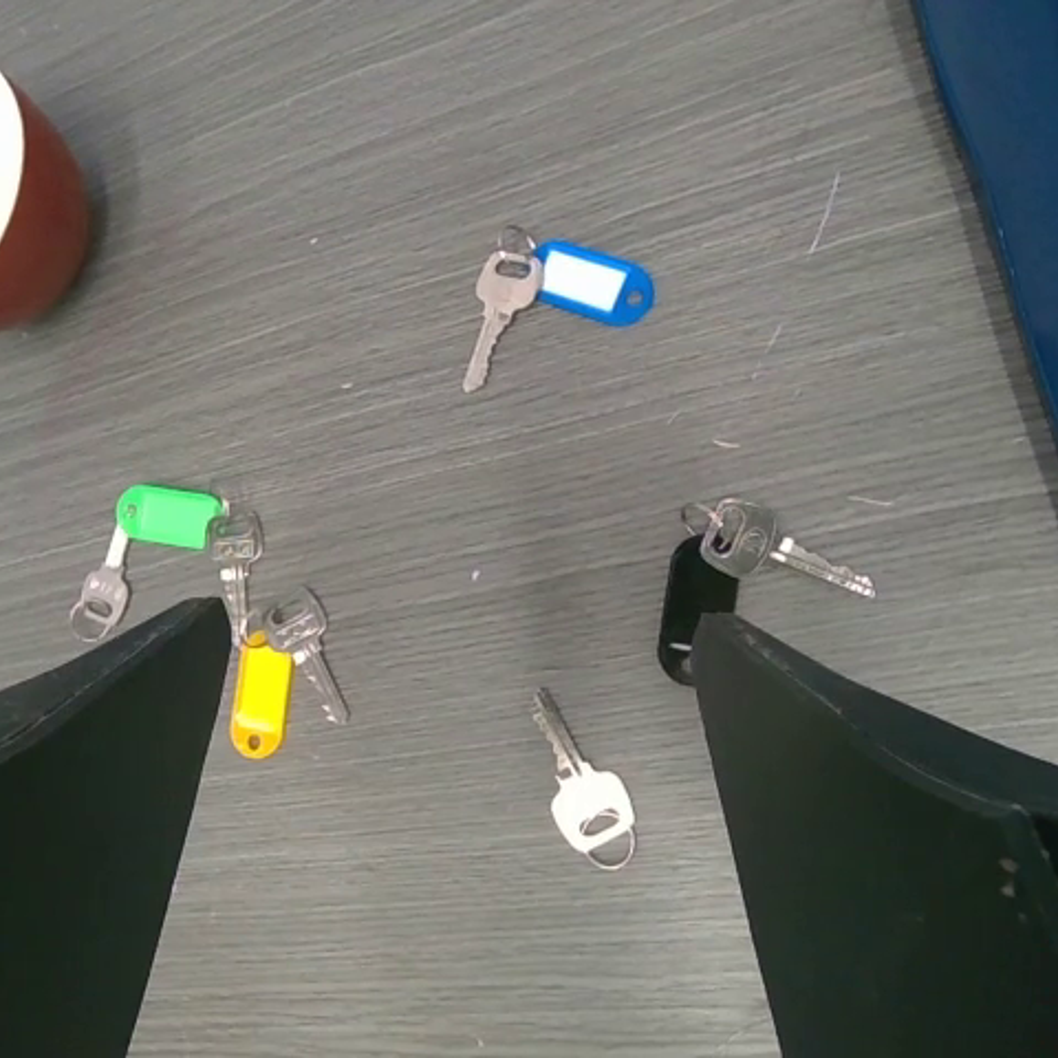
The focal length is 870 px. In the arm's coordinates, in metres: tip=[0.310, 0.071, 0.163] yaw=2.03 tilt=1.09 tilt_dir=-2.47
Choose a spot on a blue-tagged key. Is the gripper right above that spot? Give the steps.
Blue-tagged key: at (591, 285)
Spot straight below the gripper: (628, 653)
Gap right in the image: about -0.008 m
Gap up in the image: about 0.127 m
Image right, in the arm's axes = (cos(yaw), sin(yaw)) = (cos(2.03), sin(2.03)) = (-0.443, 0.896)
Image up, in the arm's axes = (-sin(yaw), cos(yaw)) = (-0.896, -0.443)
Move = gap right * image right + gap up * image up = -0.008 * (-0.443, 0.896) + 0.127 * (-0.896, -0.443) = (-0.110, -0.063) m
Goal = tip + move = (0.310, 0.071) + (-0.110, -0.063) = (0.200, 0.008) m
Length of the move = sqrt((-0.110)^2 + (-0.063)^2) = 0.127 m
Lined up (within 0.02 m)? 0.127 >= 0.02, so no
